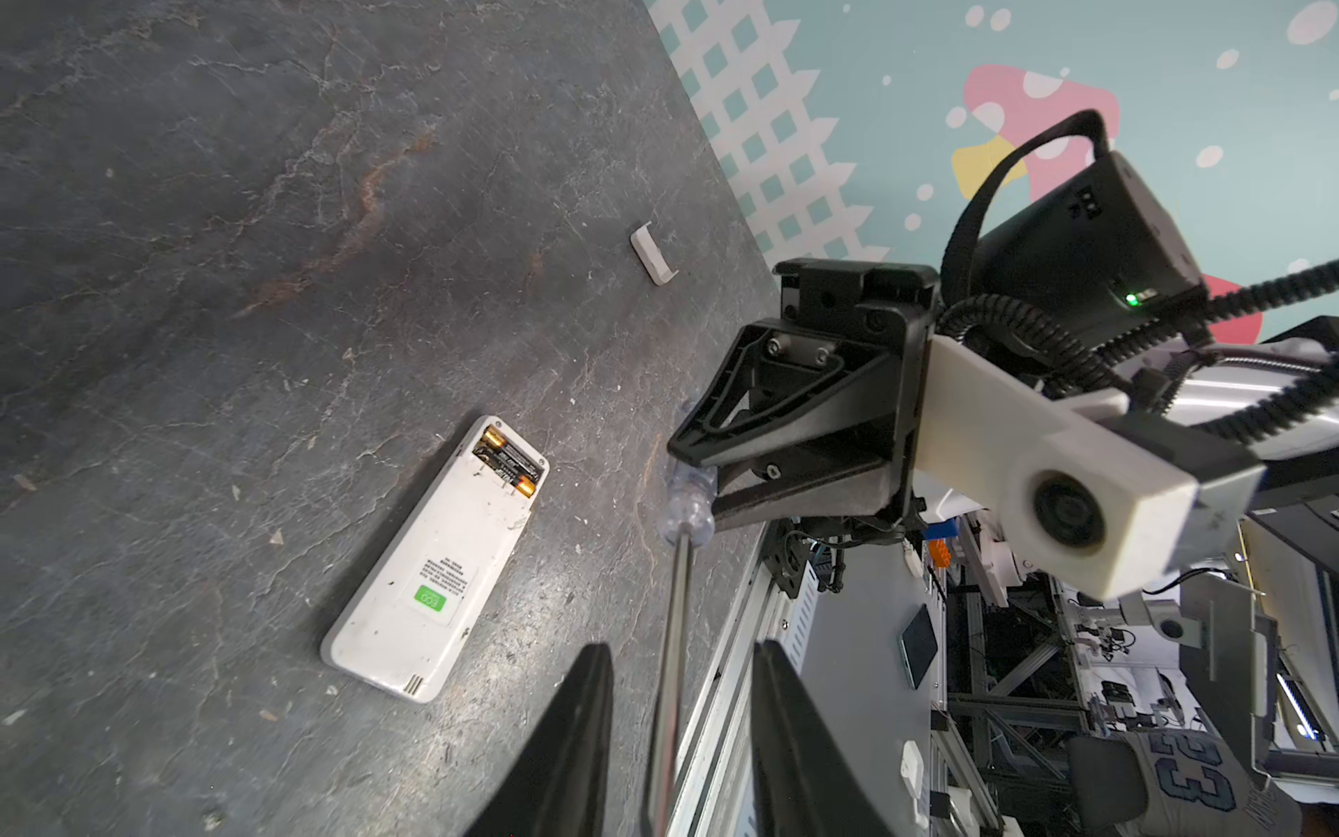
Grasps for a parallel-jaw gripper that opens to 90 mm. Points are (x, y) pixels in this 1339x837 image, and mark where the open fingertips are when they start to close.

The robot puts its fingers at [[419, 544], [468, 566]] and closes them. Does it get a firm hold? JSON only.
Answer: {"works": false, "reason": "too_narrow"}

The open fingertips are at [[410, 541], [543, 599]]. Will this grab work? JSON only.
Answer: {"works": false, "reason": "finger_hits_object"}

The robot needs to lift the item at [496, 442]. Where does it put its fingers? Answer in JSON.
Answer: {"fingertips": [[391, 501], [506, 578]]}

